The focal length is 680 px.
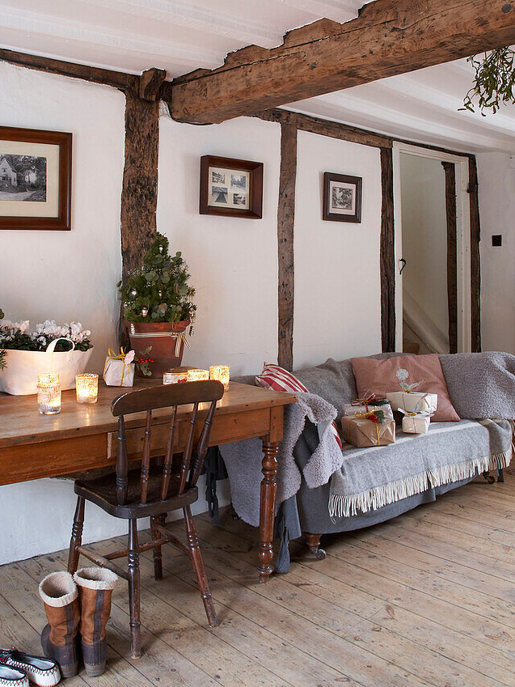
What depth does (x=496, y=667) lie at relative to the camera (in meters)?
2.29

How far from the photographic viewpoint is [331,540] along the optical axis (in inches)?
131

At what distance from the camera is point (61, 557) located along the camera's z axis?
3.05m

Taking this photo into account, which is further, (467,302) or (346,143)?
(467,302)

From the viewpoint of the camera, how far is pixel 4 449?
2020mm

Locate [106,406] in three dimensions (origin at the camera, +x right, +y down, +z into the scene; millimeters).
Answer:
(-563, 234, 2511)

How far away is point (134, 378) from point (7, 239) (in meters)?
0.83

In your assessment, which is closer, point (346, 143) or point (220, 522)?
point (220, 522)

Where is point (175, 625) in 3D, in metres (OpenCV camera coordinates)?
(-0.30, 1.03, 2.50)

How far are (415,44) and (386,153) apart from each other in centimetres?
244

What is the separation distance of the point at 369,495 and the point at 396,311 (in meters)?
2.03

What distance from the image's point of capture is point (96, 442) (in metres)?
2.25

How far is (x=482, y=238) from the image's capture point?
19.0ft

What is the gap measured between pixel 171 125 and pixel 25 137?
821 millimetres

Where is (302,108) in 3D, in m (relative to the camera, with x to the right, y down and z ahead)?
(0.27, -1.39, 4.00)

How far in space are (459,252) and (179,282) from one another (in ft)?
10.8

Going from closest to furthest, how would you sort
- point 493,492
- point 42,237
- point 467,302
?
point 42,237 < point 493,492 < point 467,302

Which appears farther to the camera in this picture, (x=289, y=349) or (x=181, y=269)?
(x=289, y=349)

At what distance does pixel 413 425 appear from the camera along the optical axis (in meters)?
3.64

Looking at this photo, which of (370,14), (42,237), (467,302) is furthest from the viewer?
(467,302)

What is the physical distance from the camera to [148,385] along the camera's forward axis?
294 cm

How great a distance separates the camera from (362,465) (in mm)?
3192

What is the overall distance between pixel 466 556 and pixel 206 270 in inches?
74.7
